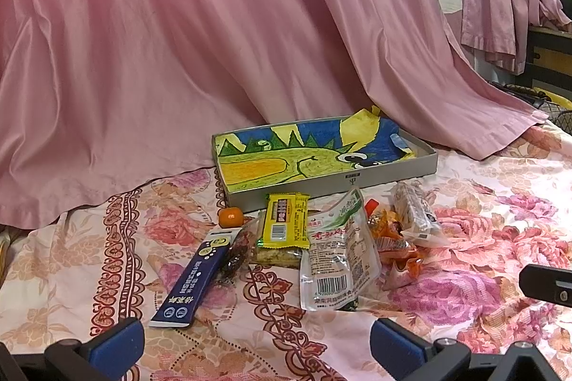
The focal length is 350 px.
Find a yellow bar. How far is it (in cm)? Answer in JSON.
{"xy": [285, 220], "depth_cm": 41.3}
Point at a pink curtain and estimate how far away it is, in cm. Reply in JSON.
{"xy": [183, 47], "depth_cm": 65.1}
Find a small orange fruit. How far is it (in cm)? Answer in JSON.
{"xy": [230, 217], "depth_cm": 46.0}
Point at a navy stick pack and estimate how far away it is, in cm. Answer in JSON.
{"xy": [194, 280], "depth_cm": 36.0}
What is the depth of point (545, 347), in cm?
24.0
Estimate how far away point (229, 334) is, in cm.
29.9
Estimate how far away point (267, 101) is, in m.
0.663
